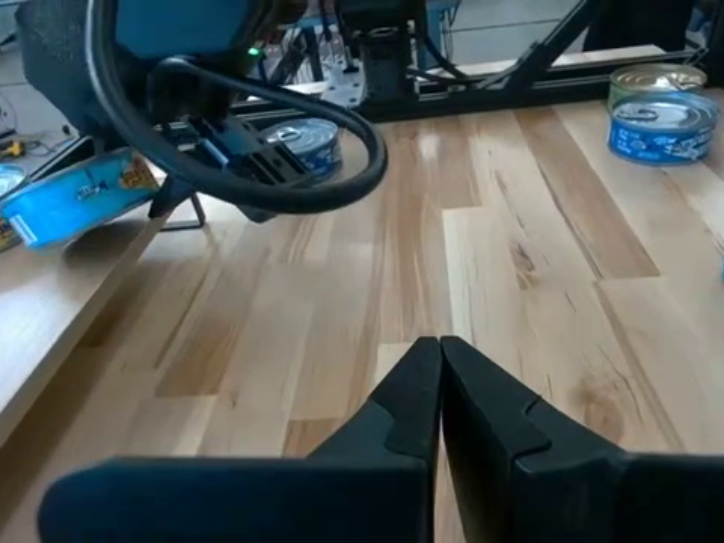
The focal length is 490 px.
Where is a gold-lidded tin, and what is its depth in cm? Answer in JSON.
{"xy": [644, 77], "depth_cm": 48.1}
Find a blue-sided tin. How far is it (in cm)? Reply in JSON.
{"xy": [104, 186], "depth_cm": 29.1}
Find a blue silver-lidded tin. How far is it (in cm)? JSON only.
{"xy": [309, 134], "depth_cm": 46.8}
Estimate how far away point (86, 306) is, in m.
0.275
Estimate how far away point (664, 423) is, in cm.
22.2
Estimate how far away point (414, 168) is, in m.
0.458
